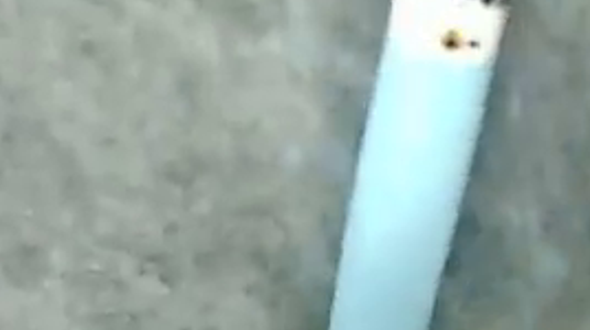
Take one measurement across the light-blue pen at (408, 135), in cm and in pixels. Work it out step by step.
Physical size ≈ 1.1 cm
Opposite edges: (365, 125), (474, 152)
Size in the image = sqrt((474 - 365)^2 + (152 - 125)^2) = 112 px
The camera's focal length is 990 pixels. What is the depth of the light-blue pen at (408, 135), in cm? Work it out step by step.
Depth = focal length * physical size / size in the image = 990 * 1.1 / 112 = 9.7 cm
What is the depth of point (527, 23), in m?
0.100
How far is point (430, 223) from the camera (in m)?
0.100
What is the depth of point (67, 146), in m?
0.107
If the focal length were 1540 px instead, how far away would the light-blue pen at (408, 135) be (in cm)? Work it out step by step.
Depth = focal length * physical size / size in the image = 1540 * 1.1 / 112 = 15.1 cm
